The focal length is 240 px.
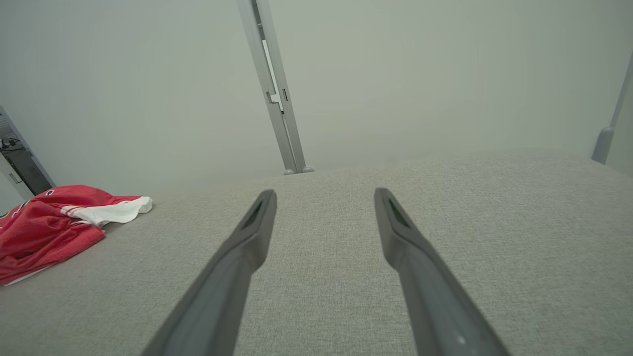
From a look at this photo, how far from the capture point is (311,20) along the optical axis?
0.634 metres

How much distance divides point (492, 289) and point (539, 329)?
0.129ft

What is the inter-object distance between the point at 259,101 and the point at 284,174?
252 millimetres

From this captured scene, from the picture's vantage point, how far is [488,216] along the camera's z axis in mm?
280

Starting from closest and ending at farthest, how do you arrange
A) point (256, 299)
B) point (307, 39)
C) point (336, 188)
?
point (256, 299) < point (336, 188) < point (307, 39)

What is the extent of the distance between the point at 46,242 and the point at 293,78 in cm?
63.0

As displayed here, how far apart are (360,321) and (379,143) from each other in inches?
24.69

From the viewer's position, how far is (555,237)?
0.238 m

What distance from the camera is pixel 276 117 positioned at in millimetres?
763

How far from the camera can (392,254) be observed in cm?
8.6

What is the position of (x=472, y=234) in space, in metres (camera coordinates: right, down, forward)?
(0.168, 0.062, 0.262)

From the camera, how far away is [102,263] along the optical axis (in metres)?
0.341

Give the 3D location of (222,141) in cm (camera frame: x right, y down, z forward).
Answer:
(-31.3, -11.9, 81.4)

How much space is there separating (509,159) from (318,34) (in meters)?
0.534

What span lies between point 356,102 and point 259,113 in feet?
0.983

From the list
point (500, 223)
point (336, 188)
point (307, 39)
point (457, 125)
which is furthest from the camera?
point (457, 125)

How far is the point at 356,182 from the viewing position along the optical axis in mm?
411

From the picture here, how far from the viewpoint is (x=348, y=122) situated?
74.8cm

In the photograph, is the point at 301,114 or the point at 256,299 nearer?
the point at 256,299

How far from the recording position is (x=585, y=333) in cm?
16.3

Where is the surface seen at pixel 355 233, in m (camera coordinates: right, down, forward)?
(0.047, 0.069, 0.295)

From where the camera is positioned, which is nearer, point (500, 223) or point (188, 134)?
point (500, 223)
